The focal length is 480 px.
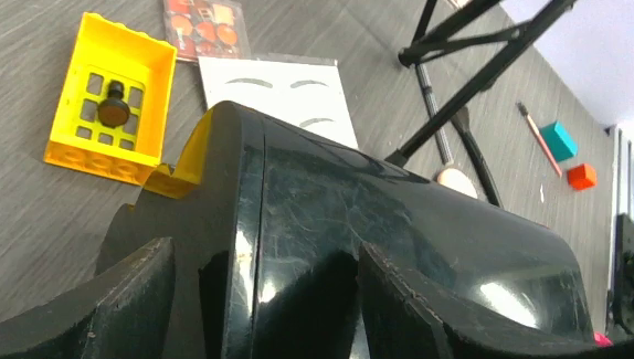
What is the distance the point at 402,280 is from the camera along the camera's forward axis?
0.355 feet

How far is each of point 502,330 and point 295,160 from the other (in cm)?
8.4

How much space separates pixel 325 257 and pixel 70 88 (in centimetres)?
22.9

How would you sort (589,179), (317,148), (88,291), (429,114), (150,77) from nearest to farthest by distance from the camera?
(88,291), (317,148), (150,77), (429,114), (589,179)

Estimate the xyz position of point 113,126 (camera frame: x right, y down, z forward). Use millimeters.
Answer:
(-138, -36, 313)

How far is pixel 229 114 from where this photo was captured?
15.5 centimetres

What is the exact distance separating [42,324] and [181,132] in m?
0.285

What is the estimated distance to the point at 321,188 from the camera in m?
0.150

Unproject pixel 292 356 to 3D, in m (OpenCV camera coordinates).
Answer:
(-0.007, 0.047, 0.124)

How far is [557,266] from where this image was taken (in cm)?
21.3

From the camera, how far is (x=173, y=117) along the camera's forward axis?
34.8 centimetres

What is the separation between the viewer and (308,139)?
0.164 meters

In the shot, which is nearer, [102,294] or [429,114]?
[102,294]

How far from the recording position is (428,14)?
0.522 m

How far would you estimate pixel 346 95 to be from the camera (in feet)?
1.571

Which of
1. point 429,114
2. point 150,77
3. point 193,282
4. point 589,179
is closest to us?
point 193,282

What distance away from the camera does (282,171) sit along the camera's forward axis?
0.144 meters

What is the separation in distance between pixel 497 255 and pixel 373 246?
75mm

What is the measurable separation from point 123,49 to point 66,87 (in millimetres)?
63

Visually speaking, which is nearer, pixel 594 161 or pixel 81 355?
pixel 81 355

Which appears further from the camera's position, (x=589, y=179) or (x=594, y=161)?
(x=594, y=161)

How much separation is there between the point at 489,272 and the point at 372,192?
5.7 cm

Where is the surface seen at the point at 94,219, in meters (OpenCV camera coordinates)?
(-0.139, 0.025, 0.286)
